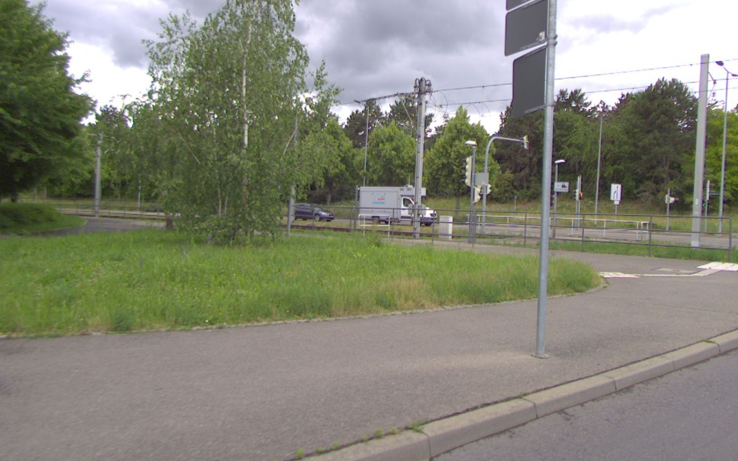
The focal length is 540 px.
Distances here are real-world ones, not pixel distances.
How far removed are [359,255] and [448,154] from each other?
3968cm

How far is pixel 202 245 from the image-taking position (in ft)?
38.8

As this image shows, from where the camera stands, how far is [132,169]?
19030 mm

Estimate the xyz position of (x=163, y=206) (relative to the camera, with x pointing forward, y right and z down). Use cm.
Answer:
(1207, -460, -51)

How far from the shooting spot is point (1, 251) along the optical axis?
10390 millimetres

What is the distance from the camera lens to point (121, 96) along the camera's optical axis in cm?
2106

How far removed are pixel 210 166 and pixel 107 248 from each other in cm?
257

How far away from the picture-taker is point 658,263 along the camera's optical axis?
14.6 m

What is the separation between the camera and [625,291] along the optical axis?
9.34 meters

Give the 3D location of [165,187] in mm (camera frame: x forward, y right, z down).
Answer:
(11870, -4504, -925)

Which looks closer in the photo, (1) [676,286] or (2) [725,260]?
(1) [676,286]

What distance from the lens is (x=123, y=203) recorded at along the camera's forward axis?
19226mm

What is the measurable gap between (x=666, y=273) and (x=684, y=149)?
219 ft

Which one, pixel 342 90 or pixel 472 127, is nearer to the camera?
pixel 342 90

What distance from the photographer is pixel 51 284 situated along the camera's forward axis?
649 cm

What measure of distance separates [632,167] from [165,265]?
6735 cm

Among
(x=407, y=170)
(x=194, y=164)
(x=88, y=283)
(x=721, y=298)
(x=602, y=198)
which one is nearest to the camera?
(x=88, y=283)

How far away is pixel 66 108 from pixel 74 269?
15745mm

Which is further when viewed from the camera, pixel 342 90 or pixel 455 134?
pixel 455 134

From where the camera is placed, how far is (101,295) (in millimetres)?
6769

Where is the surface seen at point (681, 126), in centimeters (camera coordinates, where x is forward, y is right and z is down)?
(6041, 3520, -1131)

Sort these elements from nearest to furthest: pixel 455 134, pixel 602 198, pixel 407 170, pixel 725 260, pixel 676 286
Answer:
1. pixel 676 286
2. pixel 725 260
3. pixel 455 134
4. pixel 407 170
5. pixel 602 198

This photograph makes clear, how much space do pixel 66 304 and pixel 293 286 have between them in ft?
8.96
